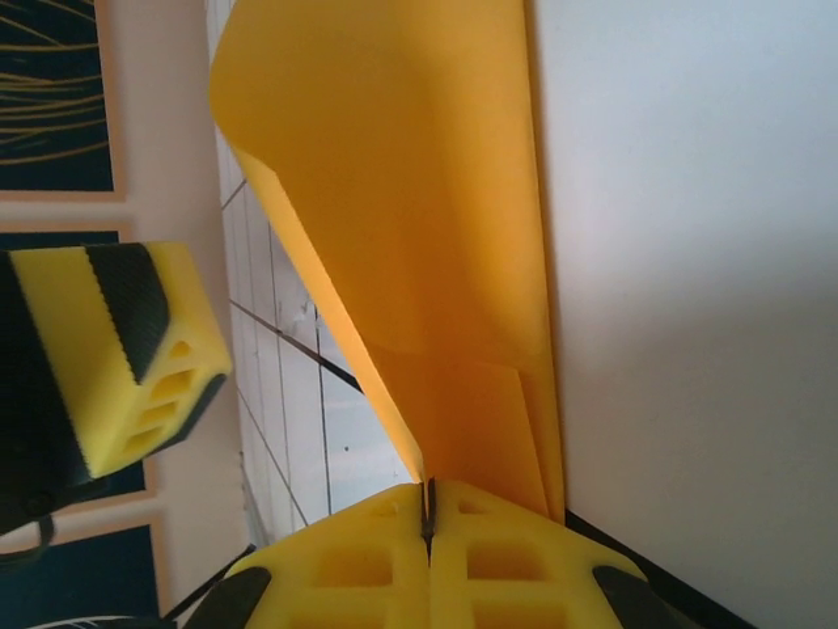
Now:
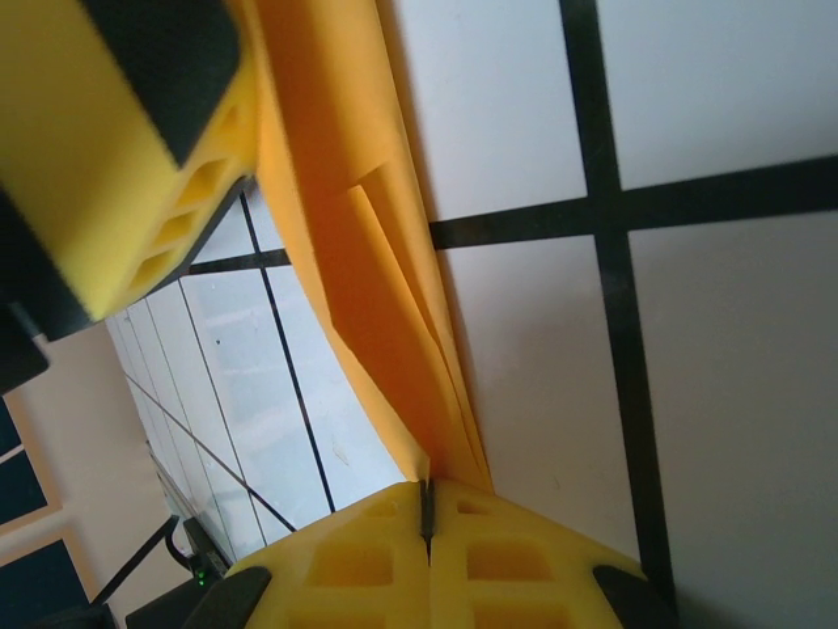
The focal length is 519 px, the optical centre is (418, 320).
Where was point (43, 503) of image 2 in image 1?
[142, 487]
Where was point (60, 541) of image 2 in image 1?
[148, 527]
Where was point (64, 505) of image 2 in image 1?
[159, 494]
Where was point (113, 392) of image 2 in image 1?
[223, 400]
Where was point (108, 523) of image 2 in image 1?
[190, 520]
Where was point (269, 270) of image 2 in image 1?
hidden
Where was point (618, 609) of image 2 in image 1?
on the gripper
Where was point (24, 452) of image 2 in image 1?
hidden
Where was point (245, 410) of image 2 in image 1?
hidden
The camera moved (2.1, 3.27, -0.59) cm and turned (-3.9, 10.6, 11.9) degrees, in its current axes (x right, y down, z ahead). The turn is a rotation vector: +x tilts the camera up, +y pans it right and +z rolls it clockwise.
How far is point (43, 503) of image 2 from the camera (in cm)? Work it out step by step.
Same point in image 1: (142, 487)
Lens distortion: small
With the camera's turn undone = (142, 487) rotated by (3.9, -10.6, -11.9) degrees = (57, 535)
Shift in y = 535 - 503 = 32 px
Pixels from centre = 535 - 320 = 215 px
Depth = (focal length · move down - pixels from centre · move ahead) / shift = (519 · 3.27 - 215 · (-0.59)) / 32 = (1697.13 - (-126.85)) / 32 = 1823.98 / 32 = 57.0 cm
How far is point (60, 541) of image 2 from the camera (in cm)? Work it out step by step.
Same point in image 1: (148, 527)
Lens distortion: small
With the camera's turn undone = (148, 527) rotated by (3.9, -10.6, -11.9) degrees = (75, 573)
Shift in y = 573 - 541 = 32 px
Pixels from centre = 573 - 320 = 253 px
Depth = (focal length · move down - pixels from centre · move ahead) / shift = (519 · 3.27 - 253 · (-0.59)) / 32 = (1697.13 - (-149.27)) / 32 = 1846.4 / 32 = 57.7 cm
